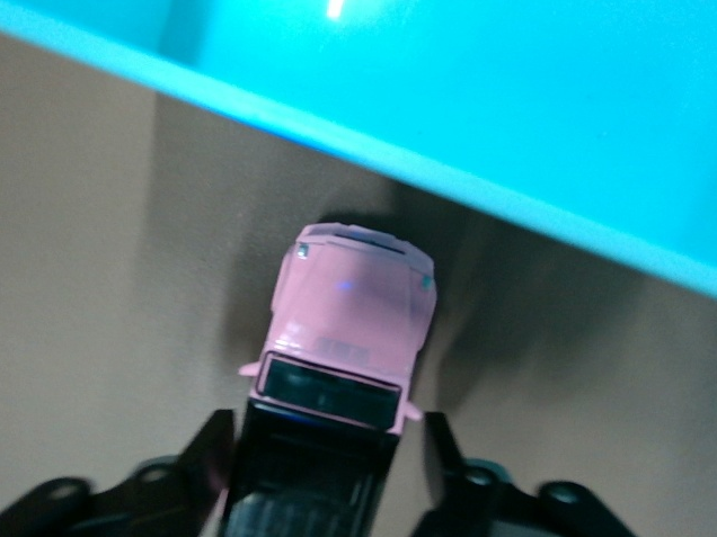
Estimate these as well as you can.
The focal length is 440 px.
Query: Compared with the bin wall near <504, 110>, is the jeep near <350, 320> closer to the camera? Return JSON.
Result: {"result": true}
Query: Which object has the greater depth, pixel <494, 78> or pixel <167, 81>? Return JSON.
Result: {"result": "pixel <494, 78>"}
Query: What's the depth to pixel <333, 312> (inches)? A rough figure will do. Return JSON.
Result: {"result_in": 5}
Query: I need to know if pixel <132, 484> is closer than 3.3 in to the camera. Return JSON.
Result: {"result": false}
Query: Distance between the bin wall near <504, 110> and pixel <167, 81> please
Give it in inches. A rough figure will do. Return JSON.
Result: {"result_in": 4}
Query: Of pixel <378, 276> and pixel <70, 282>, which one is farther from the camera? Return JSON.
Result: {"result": "pixel <70, 282>"}
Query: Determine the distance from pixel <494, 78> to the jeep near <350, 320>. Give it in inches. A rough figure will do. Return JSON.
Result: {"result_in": 4}
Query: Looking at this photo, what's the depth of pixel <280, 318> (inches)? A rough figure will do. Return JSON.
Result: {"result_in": 5}
